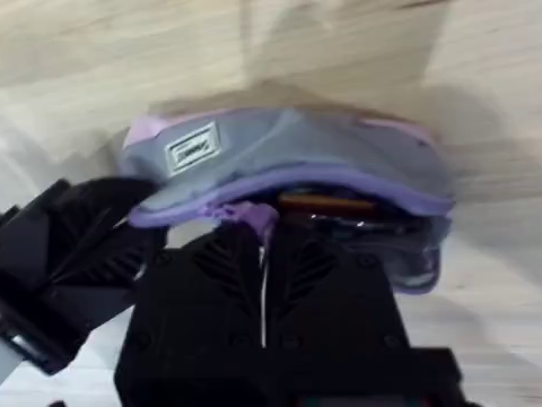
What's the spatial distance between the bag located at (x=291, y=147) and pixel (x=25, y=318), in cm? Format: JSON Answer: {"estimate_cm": 18.5}
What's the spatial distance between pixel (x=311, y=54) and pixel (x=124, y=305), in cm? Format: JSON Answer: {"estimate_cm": 20.1}
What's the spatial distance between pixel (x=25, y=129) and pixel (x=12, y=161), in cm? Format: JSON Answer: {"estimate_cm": 3.8}
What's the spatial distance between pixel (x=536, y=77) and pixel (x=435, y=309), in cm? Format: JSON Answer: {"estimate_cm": 19.1}
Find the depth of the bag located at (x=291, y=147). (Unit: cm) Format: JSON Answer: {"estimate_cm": 22.0}
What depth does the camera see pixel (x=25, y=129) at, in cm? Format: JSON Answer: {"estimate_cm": 34.5}
